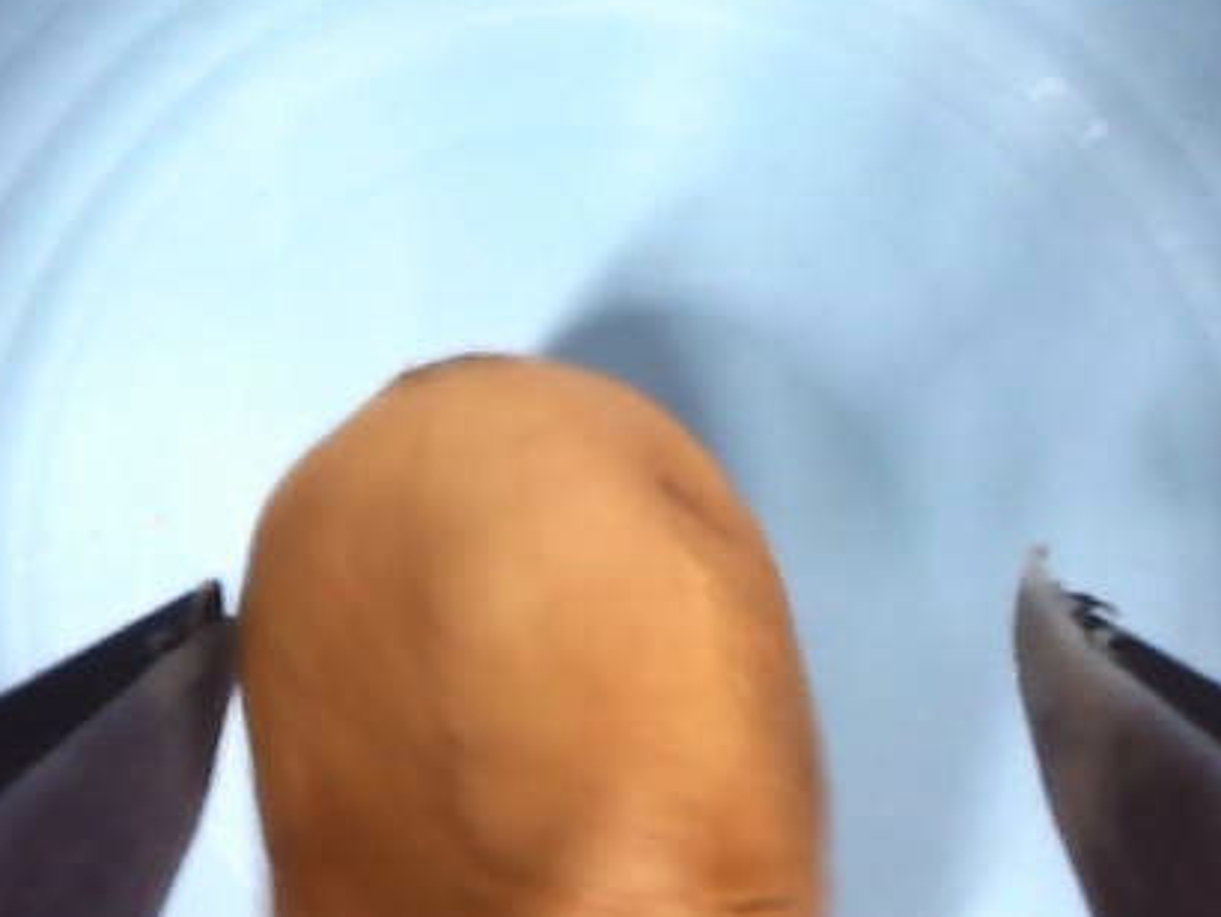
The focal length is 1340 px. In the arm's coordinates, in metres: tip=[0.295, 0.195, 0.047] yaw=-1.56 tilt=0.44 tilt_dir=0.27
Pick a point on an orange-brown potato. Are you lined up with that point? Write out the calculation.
Orange-brown potato: pixel (531, 719)
Where the gripper would land: (630, 618)
Error right in the picture: about -0.005 m
Error up in the picture: about -0.006 m
Picture right, in the arm's axes = (cos(yaw), sin(yaw)) = (cos(-1.56), sin(-1.56)) = (0.011, -1.000)
Picture up, in the arm's axes = (-sin(yaw), cos(yaw)) = (1.000, 0.011)
Move = error right * picture right + error up * picture up = -0.005 * (0.011, -1.000) + (-0.006) * (1.000, 0.011) = (-0.006, 0.005) m
New position = tip + move = (0.295, 0.195) + (-0.006, 0.005) = (0.289, 0.200) m
Length of the move = sqrt((-0.006)^2 + 0.005^2) = 0.008 m
Lined up (within 0.02 m)? 0.008 < 0.02, so yes
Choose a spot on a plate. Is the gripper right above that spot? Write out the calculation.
Plate: pixel (710, 58)
Where the gripper would land: (630, 618)
Error right in the picture: about 0.006 m
Error up in the picture: about 0.064 m
Picture right, in the arm's axes = (cos(yaw), sin(yaw)) = (cos(-1.56), sin(-1.56)) = (0.011, -1.000)
Picture up, in the arm's axes = (-sin(yaw), cos(yaw)) = (1.000, 0.011)
Move = error right * picture right + error up * picture up = 0.006 * (0.011, -1.000) + 0.064 * (1.000, 0.011) = (0.064, -0.005) m
New position = tip + move = (0.295, 0.195) + (0.064, -0.005) = (0.359, 0.190) m
Length of the move = sqrt(0.064^2 + (-0.005)^2) = 0.064 m
Lined up (within 0.02 m)? 0.064 >= 0.02, so no
